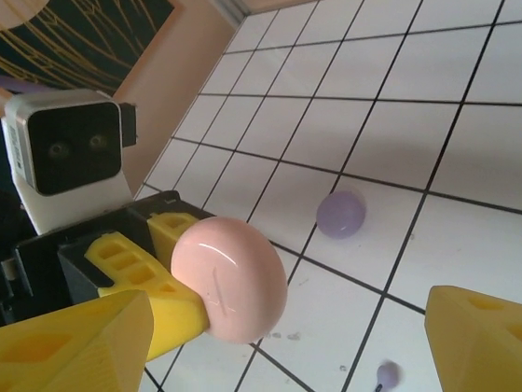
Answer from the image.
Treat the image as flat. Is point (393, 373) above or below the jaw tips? Below.
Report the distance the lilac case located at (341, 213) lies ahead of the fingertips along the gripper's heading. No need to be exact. Approx. 24 centimetres.
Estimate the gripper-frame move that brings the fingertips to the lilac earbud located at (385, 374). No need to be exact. Right by 8 centimetres; down by 19 centimetres; forward by 12 centimetres.
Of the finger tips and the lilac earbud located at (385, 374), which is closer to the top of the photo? The finger tips.
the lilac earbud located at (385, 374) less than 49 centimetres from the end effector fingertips Yes.
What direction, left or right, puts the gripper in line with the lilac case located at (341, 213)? Right.
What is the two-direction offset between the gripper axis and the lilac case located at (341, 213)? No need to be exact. Right by 6 centimetres; down by 12 centimetres.
